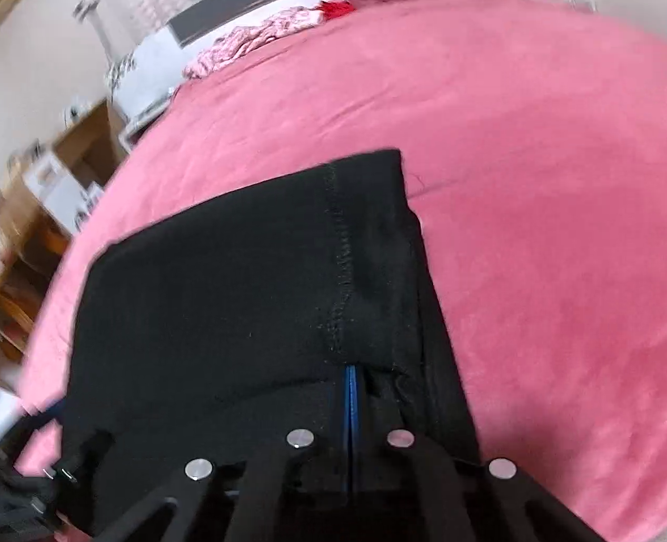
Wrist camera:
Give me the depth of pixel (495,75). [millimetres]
332mm

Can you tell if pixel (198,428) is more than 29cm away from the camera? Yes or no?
No

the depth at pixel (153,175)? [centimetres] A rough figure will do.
52cm

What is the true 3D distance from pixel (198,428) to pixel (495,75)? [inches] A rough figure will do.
19in

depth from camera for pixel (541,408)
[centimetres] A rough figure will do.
12cm

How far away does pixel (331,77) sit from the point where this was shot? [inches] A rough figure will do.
19in

